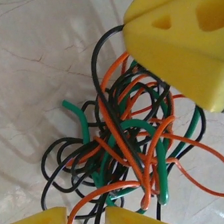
camera to the point at (99, 67) longer than camera to the point at (37, 4)? -> Yes
Given 0.08 m, is the point at (90, 86) nearer the camera than that? -> No
I'd like the distance from the camera to the point at (193, 12). -> 0.071 m
Estimate how far from the lens the point at (152, 70) is. -> 0.091 m
What is the depth value of the point at (199, 192)? -> 0.199 m
How far into the scene is the point at (2, 33), counting from the camera? -> 0.101 m
